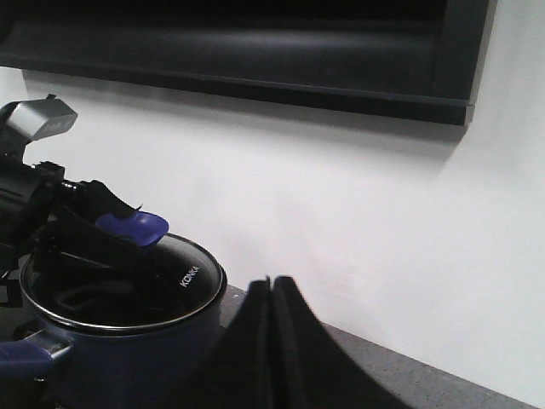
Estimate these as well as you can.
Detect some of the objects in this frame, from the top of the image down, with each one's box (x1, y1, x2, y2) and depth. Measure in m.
- black range hood: [0, 0, 496, 125], 0.420 m
- black pot lid: [20, 234, 227, 332], 0.391 m
- dark blue cooking pot: [0, 234, 227, 409], 0.311 m

